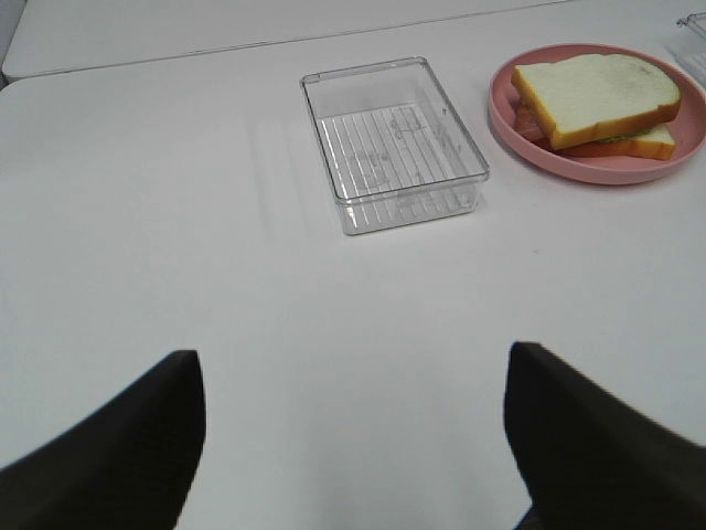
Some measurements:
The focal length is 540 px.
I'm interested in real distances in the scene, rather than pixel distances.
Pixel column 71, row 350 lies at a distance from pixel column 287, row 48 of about 44.6 cm.
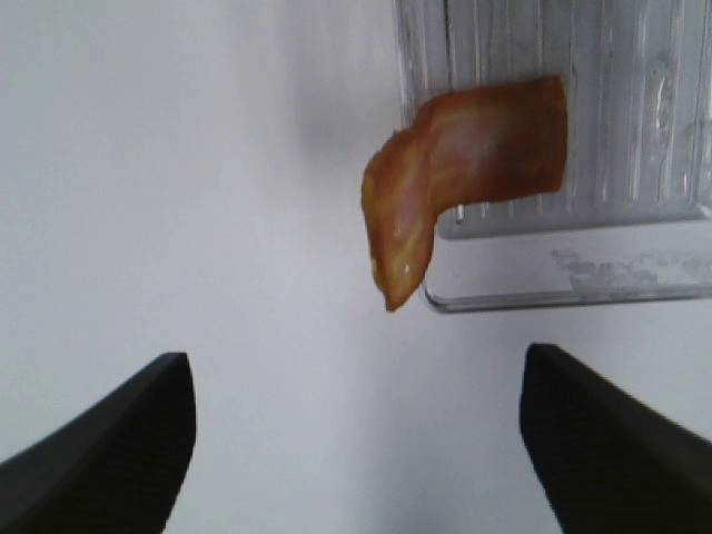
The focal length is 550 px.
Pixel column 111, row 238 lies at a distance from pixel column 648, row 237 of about 22.5 cm.
